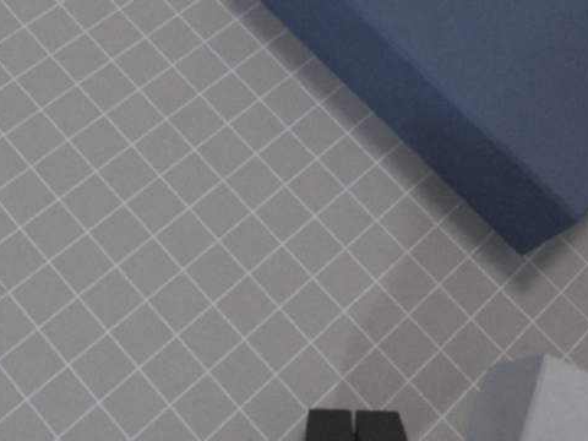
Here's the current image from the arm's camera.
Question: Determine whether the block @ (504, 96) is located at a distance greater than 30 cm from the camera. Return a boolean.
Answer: false

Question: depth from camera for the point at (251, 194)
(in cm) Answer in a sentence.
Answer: Along the camera's viewing axis, the point at (251, 194) is 17.1 cm out.

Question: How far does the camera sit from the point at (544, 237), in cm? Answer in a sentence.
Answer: The distance between the lens and the point at (544, 237) is 15.7 cm.

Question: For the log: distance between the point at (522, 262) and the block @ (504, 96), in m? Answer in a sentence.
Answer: The distance separating the point at (522, 262) and the block @ (504, 96) is roughly 0.047 m.

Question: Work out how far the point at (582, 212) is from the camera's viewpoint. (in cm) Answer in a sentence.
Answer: The point at (582, 212) appears at a camera distance of 14.3 cm.

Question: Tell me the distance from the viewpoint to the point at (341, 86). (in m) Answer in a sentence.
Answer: Along the camera's viewing axis, the point at (341, 86) is 0.183 m out.

